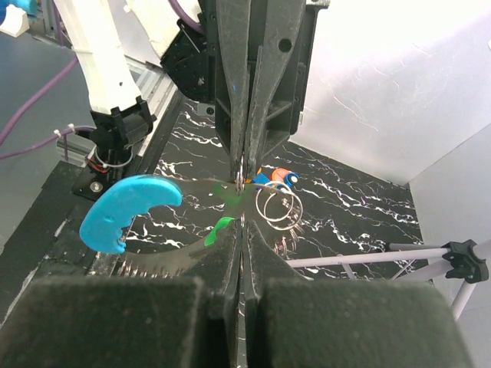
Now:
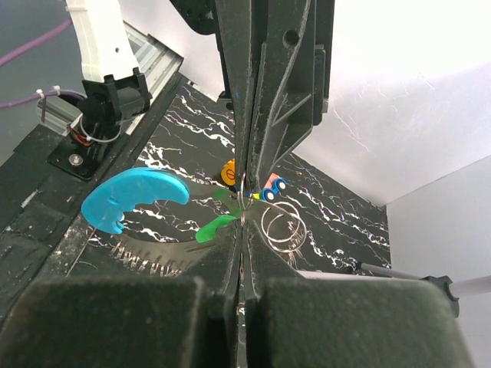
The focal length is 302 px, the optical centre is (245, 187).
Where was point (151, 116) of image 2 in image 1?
[160, 136]
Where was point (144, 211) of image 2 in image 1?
[165, 224]
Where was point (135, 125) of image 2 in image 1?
[145, 146]
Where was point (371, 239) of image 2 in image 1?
[397, 219]
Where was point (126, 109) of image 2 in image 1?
[133, 135]
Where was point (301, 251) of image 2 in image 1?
[325, 240]
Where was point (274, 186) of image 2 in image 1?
[286, 181]
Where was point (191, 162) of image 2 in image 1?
[203, 172]
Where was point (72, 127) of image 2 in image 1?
[89, 158]
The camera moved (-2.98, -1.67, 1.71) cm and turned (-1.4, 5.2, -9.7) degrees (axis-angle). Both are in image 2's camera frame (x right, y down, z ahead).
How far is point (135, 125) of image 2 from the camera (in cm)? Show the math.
Same point in image 1: (145, 146)
Lens distortion: small
Corrected for the turn = (145, 146) rotated by (1.4, -5.2, 9.7) degrees = (123, 118)
Shift in x = 123 − 135 = -12 px
Pixels from centre = 123 − 245 = -122 px
Depth = (focal length × move right − pixels from centre × move ahead) ÷ shift = (302 × (-2.98) − (-122) × 1.71) ÷ (-12) = (-899.96 − (-208.62)) ÷ (-12) = -691.34 ÷ (-12) = 57.6 cm
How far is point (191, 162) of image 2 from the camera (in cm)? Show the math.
Same point in image 1: (203, 172)
Lens distortion: small
Corrected for the turn = (203, 172) rotated by (1.4, -5.2, 9.7) degrees = (178, 155)
Shift in x = 178 − 191 = -13 px
Pixels from centre = 178 − 245 = -67 px
Depth = (focal length × move right − pixels from centre × move ahead) ÷ shift = (302 × (-2.98) − (-67) × 1.71) ÷ (-13) = (-899.96 − (-114.57)) ÷ (-13) = -785.39 ÷ (-13) = 60.4 cm
